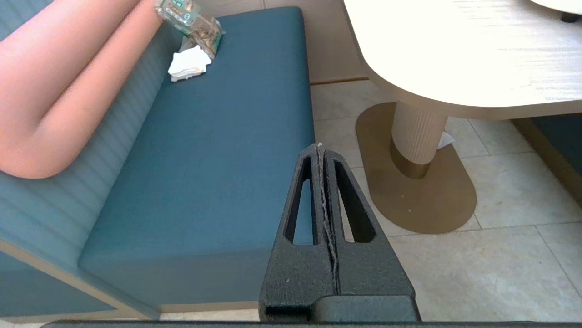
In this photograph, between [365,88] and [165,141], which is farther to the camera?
[365,88]

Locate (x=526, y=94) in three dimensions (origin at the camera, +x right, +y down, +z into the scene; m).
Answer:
(0.285, -0.090, 0.351)

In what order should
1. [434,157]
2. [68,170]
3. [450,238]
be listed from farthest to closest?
[434,157]
[450,238]
[68,170]

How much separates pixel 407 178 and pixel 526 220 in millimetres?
423

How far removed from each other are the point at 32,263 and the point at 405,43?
808 mm

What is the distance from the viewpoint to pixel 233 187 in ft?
2.249

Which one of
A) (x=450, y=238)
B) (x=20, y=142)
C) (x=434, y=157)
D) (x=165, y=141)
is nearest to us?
(x=20, y=142)

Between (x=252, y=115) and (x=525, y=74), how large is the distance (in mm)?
632

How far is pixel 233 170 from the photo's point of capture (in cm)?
72.0

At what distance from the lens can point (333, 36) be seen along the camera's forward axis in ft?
4.864

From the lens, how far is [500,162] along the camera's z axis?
1.192 metres

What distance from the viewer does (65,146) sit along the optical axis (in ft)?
1.936

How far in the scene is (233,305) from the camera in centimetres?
87.2

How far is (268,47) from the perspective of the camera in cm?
110.2

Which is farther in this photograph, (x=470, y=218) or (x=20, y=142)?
(x=470, y=218)

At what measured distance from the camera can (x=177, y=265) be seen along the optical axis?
62.2 centimetres

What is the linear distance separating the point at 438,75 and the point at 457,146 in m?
1.027

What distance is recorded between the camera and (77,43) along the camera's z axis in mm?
667

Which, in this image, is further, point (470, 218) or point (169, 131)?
point (470, 218)

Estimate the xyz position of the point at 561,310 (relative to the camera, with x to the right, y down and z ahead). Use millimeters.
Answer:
(779, 409, 835)

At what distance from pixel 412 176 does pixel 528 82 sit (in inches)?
33.72

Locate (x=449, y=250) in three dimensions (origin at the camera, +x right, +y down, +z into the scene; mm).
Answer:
(539, 280, 992)

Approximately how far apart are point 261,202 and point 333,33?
1.149 m
